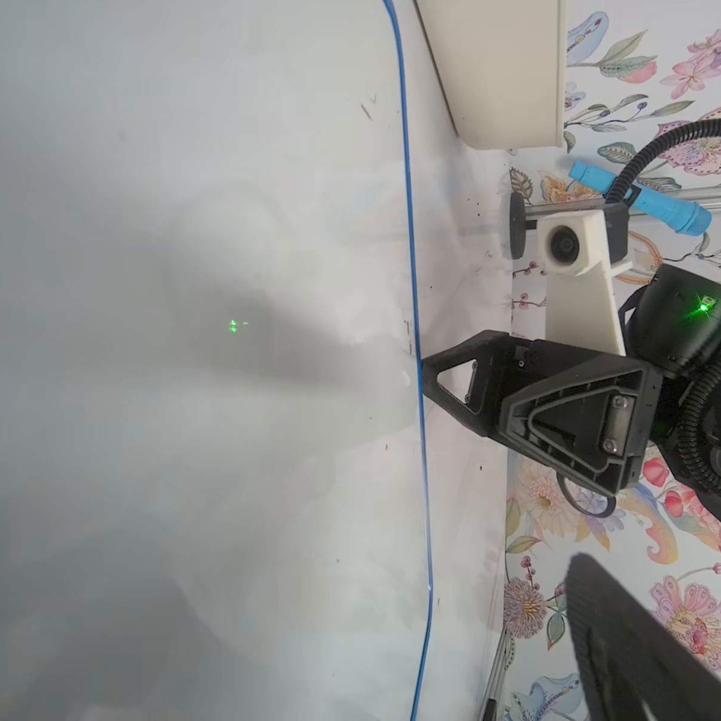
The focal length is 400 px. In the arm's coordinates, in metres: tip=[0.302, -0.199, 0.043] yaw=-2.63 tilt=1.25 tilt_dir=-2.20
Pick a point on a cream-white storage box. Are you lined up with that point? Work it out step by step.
Cream-white storage box: at (495, 75)
Spot straight below the gripper: (271, 550)
Gap right in the image ≈ 0.179 m
Gap up in the image ≈ 0.202 m
Image right, in the arm's axes = (cos(yaw), sin(yaw)) = (cos(-2.63), sin(-2.63)) = (-0.872, -0.490)
Image up, in the arm's axes = (-sin(yaw), cos(yaw)) = (0.490, -0.872)
Move = gap right × image right + gap up × image up = 0.179 × (-0.872, -0.490) + 0.202 × (0.490, -0.872) = (-0.057, -0.264) m
Goal = tip + move = (0.302, -0.199) + (-0.057, -0.264) = (0.245, -0.463) m
Length of the move = √((-0.057)² + (-0.264)²) = 0.270 m
Lined up (within 0.02 m)? 0.270 ≥ 0.02, so no
